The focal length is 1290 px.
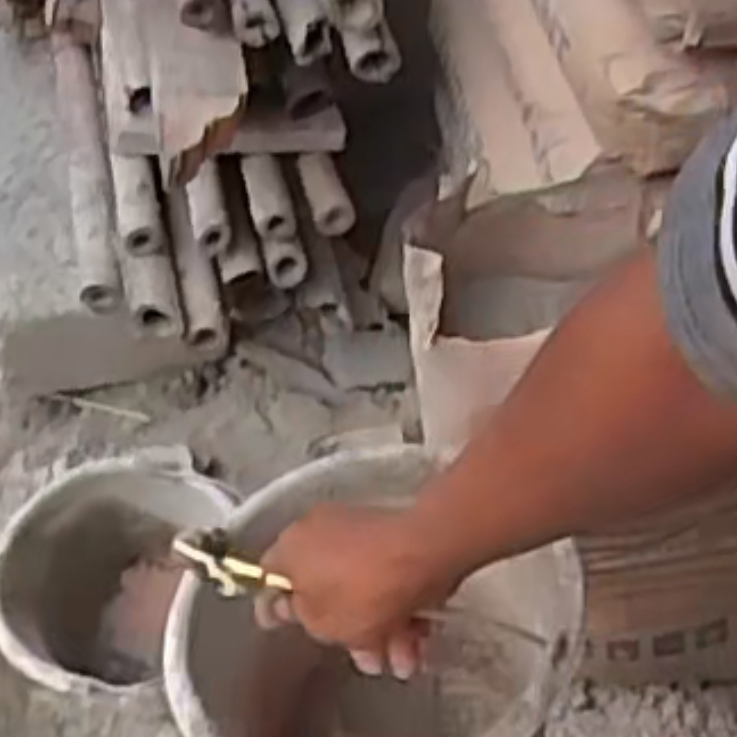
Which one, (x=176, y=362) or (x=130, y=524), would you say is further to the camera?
(x=176, y=362)

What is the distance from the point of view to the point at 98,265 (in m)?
1.442

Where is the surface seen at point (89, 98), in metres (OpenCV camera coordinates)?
(-0.352, -0.339, 1.591)

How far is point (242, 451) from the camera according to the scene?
161.4 cm

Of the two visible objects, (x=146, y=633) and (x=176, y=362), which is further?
(x=176, y=362)

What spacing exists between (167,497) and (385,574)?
856 mm

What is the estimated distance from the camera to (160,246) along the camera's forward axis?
1.392 metres

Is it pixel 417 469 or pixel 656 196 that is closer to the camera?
pixel 417 469

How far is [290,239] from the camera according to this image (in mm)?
1478

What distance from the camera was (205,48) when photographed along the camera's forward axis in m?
1.308

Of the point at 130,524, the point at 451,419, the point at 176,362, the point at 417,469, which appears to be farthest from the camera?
the point at 176,362

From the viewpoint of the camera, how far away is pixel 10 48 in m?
2.055

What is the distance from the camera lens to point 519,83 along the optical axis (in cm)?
127.5

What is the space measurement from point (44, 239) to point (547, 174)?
3.036ft

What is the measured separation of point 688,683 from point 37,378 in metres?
0.837

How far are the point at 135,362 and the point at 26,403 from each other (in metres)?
0.152

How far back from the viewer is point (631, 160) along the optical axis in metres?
1.097

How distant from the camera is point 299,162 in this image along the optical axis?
5.110 feet

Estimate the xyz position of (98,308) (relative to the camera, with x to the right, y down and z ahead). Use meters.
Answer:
(-0.300, -0.067, 1.427)

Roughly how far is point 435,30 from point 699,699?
0.820 m

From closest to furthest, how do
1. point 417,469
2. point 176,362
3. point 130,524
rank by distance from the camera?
point 417,469
point 130,524
point 176,362

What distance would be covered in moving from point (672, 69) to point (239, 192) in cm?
55.2

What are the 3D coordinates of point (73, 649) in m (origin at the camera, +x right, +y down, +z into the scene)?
(-0.328, 0.308, 1.473)
